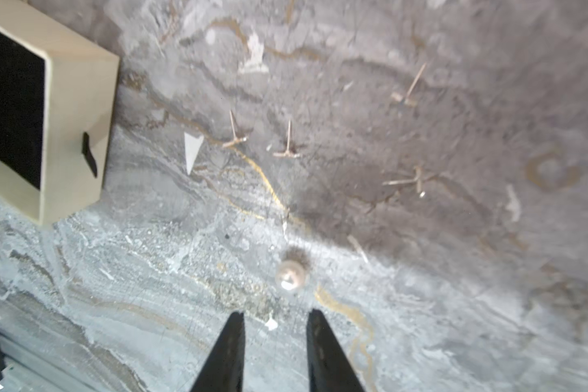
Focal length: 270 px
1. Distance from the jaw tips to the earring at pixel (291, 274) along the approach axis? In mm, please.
33
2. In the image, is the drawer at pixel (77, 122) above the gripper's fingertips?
yes
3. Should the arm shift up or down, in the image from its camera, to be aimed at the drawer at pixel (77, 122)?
up
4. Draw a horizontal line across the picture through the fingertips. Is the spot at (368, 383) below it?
yes
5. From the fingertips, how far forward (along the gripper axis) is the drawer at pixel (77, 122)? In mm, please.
47
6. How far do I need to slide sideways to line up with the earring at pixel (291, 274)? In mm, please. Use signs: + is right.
+5
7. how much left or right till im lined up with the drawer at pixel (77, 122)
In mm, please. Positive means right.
-84
